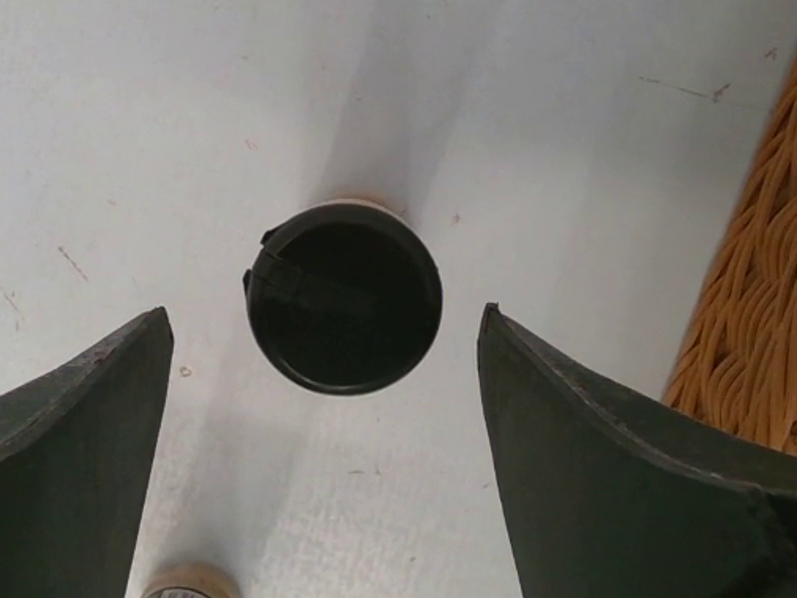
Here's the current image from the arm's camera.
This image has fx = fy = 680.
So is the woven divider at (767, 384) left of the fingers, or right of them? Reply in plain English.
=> It's right for the woven divider at (767, 384).
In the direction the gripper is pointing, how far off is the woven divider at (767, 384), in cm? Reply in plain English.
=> 0.6 centimetres ahead.
